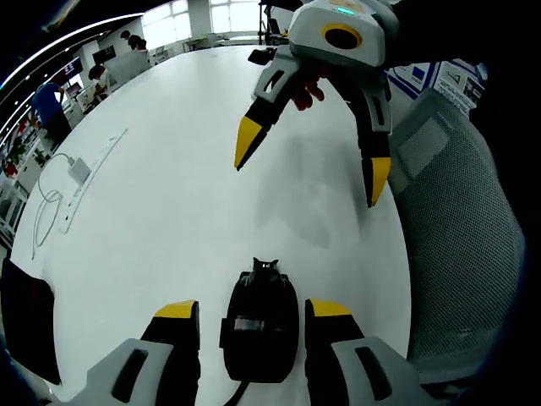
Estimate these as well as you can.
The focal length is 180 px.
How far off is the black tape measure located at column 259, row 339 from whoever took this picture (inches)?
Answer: About 3.2 in.
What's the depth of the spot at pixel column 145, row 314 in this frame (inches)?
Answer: Roughly 6.0 in.
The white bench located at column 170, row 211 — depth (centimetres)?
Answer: It's 21.8 cm away.
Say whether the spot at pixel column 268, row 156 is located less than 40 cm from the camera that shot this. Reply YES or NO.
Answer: YES
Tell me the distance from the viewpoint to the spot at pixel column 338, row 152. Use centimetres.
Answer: 27.6 cm from the camera.
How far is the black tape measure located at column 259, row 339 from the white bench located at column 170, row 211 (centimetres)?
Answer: Around 19.5 cm.
